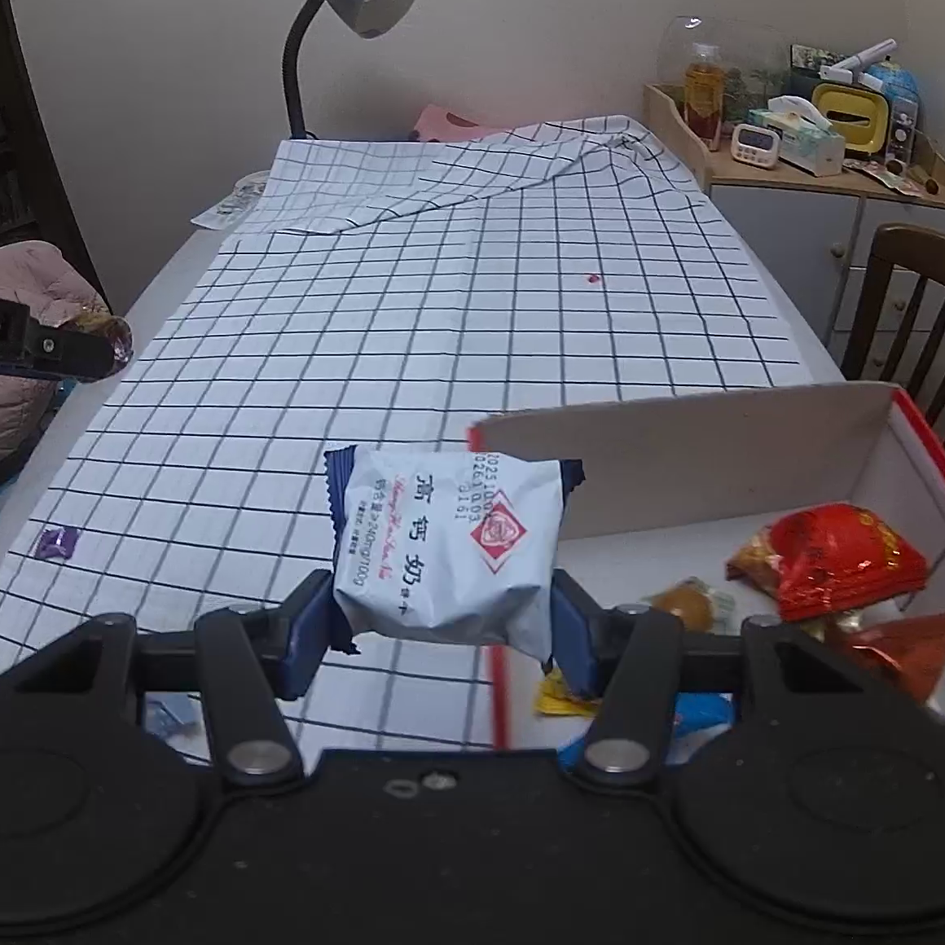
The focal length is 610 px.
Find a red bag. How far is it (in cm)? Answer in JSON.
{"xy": [831, 556], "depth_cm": 27.1}
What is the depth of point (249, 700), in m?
0.07
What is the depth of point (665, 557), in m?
0.37
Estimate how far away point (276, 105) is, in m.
1.02
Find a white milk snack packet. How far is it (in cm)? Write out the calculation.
Location: (446, 542)
Edge pixels: (336, 539), (554, 560)
Size in the image = √((554 − 336)² + (560 − 539)²) = 219 px
Physical size ≈ 5.1 cm
Distance from the camera = focal length × physical size ÷ size in the image = 610 × 5.1 ÷ 219 = 14.2 cm
